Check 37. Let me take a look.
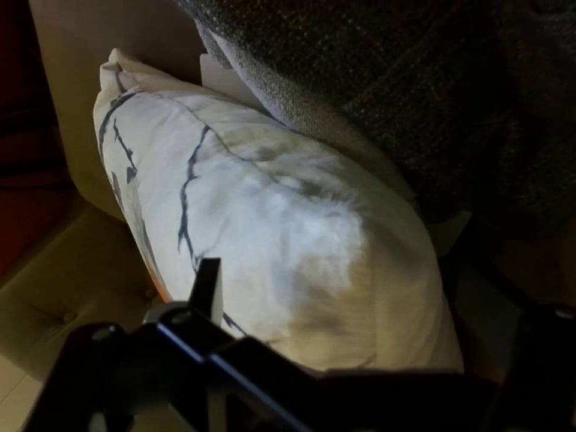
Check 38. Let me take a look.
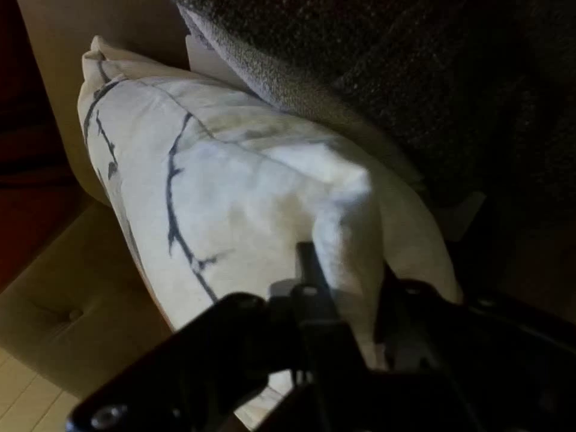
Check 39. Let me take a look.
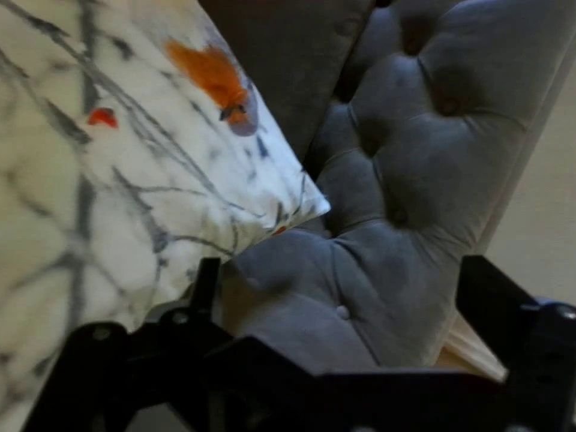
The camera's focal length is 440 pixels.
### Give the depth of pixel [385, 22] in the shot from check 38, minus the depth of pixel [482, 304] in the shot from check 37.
8.0 centimeters

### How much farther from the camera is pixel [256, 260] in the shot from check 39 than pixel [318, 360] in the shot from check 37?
47.3 centimeters

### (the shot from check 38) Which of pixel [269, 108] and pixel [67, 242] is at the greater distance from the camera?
Pixel [67, 242]

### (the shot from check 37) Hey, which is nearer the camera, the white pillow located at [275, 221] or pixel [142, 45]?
The white pillow located at [275, 221]

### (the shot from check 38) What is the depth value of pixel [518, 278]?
~37.7 centimeters

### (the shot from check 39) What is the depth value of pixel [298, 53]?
~71.1 centimeters

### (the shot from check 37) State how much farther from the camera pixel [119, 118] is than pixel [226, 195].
~16.5 centimeters

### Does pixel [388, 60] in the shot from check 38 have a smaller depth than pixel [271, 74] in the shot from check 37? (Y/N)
Y

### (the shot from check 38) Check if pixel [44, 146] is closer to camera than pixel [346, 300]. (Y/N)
N

